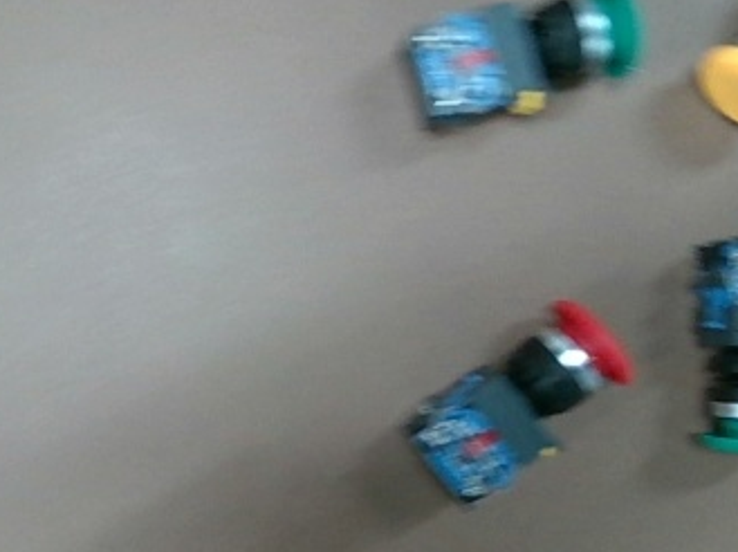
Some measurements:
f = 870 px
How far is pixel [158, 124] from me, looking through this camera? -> 12.4 in, roughly.
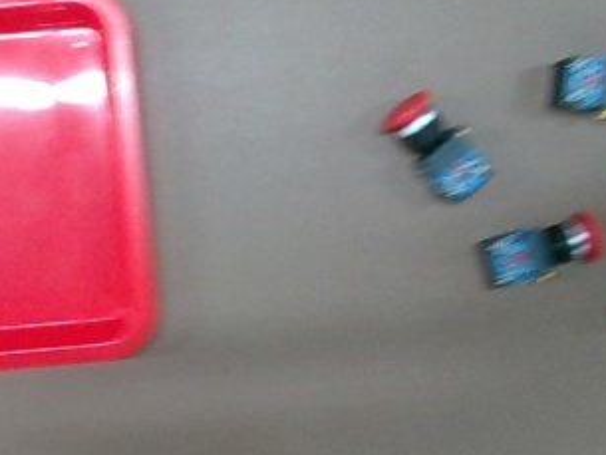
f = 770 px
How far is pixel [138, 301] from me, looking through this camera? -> 20.9 in, roughly.
